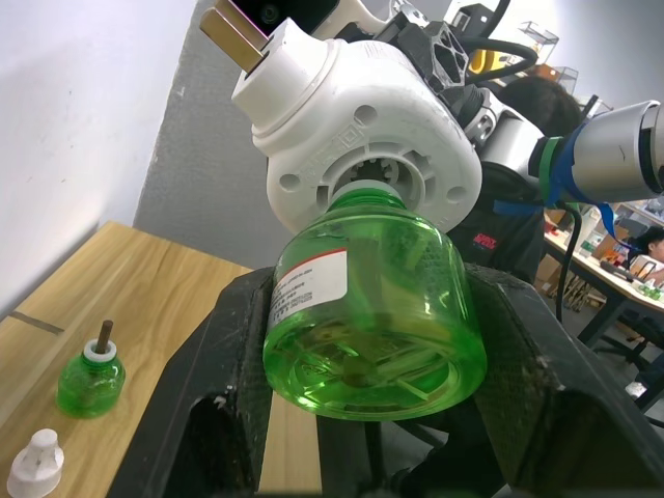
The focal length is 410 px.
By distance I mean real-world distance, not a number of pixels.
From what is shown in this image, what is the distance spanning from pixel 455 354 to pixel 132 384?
0.335 meters

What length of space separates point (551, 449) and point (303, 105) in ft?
0.283

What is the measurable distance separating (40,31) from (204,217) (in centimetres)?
45.3

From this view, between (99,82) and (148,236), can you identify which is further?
(148,236)

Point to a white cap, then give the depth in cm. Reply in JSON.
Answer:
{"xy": [36, 463], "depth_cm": 23.1}

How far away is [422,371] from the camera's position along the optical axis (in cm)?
7.6

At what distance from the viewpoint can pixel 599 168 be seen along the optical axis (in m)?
0.274

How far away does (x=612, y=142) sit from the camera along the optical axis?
10.50 inches

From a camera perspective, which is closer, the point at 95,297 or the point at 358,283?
the point at 358,283

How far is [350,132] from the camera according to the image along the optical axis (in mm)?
101

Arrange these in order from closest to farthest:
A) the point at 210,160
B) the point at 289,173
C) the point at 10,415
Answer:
the point at 289,173, the point at 10,415, the point at 210,160

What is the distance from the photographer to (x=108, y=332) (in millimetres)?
281

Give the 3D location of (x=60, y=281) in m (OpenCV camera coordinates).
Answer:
(-0.263, 0.033, 0.389)

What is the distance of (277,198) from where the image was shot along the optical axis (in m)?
0.116

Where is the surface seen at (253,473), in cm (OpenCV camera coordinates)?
(-1.3, 3.7, 6.6)

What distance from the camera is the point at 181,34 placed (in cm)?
53.0

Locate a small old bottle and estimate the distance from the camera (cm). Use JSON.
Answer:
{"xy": [89, 374], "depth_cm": 28.2}

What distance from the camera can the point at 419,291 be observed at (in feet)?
0.226

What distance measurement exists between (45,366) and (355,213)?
0.336m
